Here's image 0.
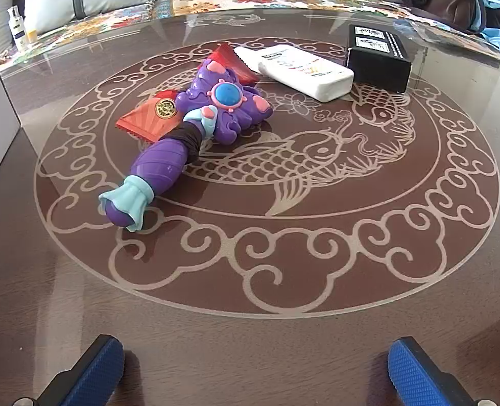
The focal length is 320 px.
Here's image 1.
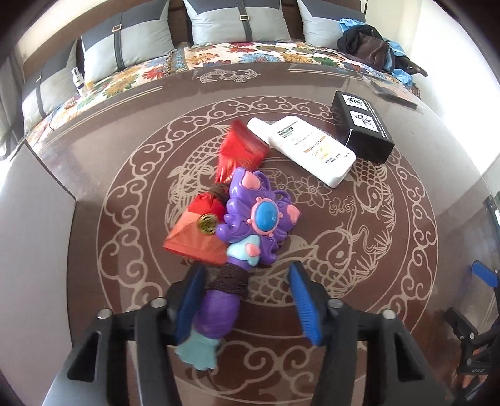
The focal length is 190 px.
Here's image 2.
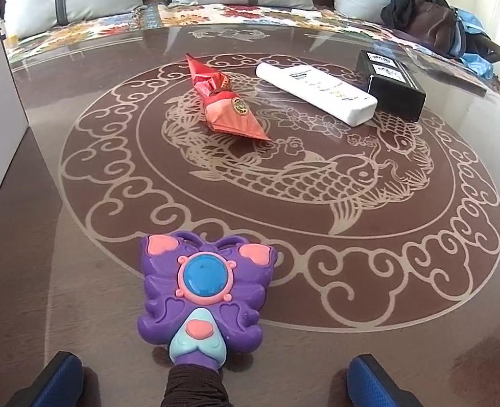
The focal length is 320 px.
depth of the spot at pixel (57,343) Looks like 10.2 cm.
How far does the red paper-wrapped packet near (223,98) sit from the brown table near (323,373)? I get 16.6 cm.
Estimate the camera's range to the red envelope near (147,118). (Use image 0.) Around 18.2 cm.
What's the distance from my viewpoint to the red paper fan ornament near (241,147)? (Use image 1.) The camera is 15.0 cm from the red paper fan ornament near (241,147).
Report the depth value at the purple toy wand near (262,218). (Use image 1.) Maybe 11.3 cm.
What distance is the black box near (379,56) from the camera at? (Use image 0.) About 23.4 cm.
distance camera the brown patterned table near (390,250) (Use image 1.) 12.9 cm.
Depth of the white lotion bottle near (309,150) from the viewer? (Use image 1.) It's about 15.9 cm away.
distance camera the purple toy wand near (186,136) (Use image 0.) About 15.9 cm from the camera.
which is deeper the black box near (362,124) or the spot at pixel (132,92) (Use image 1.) I think the spot at pixel (132,92).
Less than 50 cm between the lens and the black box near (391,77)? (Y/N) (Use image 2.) Y.
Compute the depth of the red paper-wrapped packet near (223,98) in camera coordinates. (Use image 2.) Approximately 19.7 cm.
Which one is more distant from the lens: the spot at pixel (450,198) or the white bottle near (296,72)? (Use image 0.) The white bottle near (296,72) lies farther out.
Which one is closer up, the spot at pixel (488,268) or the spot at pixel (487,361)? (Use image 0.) The spot at pixel (487,361) is closer to the camera.
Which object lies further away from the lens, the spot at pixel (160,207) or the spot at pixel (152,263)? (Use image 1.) The spot at pixel (160,207) sits farther back.
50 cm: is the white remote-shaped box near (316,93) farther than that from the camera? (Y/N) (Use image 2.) N.
